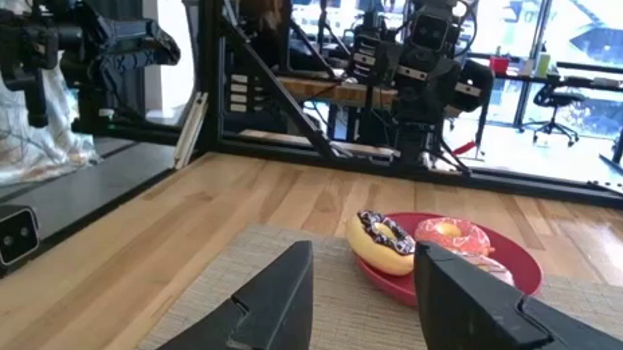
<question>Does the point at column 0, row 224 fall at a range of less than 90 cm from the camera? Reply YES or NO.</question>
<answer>YES</answer>
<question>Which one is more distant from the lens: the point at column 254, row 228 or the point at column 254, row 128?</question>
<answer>point at column 254, row 128</answer>
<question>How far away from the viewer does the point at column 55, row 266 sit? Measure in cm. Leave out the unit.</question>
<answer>42.4</answer>
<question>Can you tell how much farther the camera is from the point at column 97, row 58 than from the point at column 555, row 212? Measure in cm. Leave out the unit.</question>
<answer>13.9</answer>
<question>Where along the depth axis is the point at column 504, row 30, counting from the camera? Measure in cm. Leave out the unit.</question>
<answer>364.8</answer>
